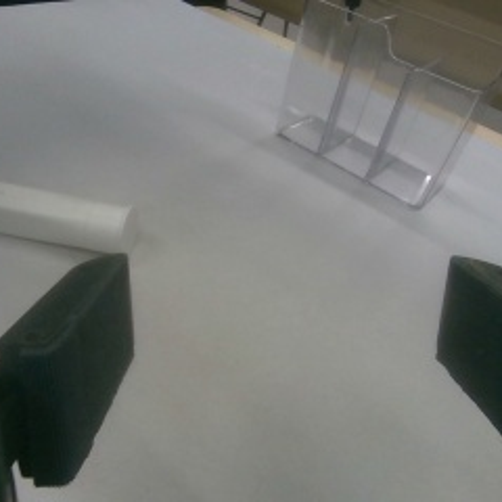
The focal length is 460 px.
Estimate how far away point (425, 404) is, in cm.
20.0
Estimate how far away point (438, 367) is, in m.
0.217
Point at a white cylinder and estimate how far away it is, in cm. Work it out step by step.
Pixel: (40, 214)
Endpoints: (34, 238), (44, 191)
Apparent size = sqrt((44 - 34)^2 + (238 - 191)^2) = 48 px
Real size ≈ 2.4 cm
Depth = focal length * real size / apparent size = 460 * 2.4 / 48 = 23.0 cm
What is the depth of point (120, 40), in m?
0.445
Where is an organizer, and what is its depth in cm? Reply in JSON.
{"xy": [394, 99], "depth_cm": 28.7}
